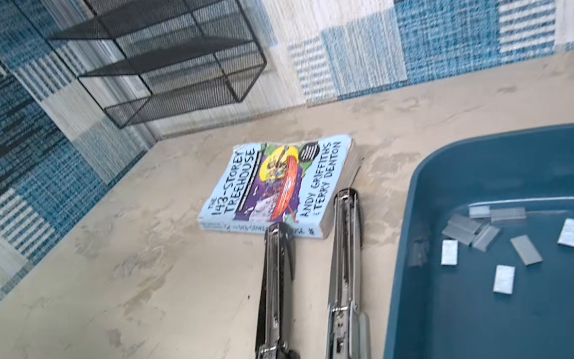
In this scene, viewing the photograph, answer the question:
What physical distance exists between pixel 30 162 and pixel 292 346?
66.6cm

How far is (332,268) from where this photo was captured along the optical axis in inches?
11.89

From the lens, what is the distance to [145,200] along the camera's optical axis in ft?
2.122

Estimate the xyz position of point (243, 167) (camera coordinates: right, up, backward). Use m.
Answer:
(-0.061, 0.014, -0.510)

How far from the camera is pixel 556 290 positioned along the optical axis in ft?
0.751

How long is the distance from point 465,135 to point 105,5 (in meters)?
0.716

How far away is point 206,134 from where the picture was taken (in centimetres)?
78.2

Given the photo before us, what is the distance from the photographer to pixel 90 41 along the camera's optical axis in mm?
788

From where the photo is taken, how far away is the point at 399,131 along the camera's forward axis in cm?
47.4

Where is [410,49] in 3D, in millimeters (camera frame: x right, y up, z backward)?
(204, 197, -574)

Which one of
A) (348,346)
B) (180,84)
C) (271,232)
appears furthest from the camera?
(180,84)

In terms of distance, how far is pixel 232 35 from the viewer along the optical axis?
662mm

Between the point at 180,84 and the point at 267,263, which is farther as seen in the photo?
the point at 180,84

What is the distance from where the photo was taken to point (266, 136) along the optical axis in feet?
2.106

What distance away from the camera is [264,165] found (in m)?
0.489

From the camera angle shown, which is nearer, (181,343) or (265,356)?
(265,356)

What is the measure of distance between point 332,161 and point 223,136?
357 mm

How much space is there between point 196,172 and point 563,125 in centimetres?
54.3

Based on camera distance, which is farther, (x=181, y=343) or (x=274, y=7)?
(x=274, y=7)

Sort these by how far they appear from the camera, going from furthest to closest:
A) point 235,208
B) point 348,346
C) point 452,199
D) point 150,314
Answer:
point 235,208 > point 150,314 > point 452,199 > point 348,346

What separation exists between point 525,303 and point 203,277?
32.6 cm

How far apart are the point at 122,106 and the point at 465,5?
0.640 m

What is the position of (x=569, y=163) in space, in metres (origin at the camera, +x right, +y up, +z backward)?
(0.228, 0.012, -0.265)
